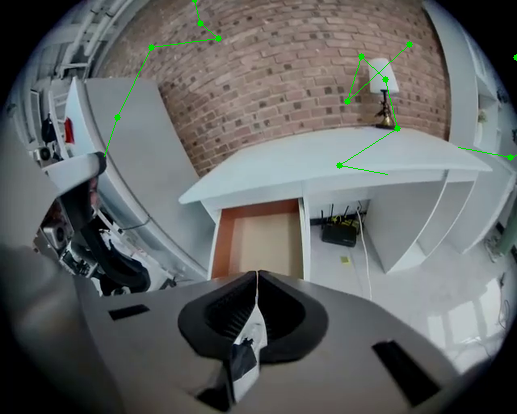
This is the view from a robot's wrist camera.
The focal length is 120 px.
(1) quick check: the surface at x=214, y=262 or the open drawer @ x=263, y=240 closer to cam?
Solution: the surface at x=214, y=262
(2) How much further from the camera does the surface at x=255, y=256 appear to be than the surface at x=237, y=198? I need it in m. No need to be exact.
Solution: 0.08 m
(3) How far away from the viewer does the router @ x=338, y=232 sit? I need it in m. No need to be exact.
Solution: 0.89 m
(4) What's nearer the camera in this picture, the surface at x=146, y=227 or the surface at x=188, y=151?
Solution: the surface at x=146, y=227
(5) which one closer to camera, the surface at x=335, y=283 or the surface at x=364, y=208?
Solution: the surface at x=335, y=283
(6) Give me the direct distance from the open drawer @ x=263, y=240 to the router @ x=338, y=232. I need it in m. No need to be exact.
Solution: 0.77 m
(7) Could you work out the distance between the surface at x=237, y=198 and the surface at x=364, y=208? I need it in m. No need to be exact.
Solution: 1.00 m
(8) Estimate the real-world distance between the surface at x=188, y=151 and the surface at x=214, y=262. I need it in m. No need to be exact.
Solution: 0.85 m
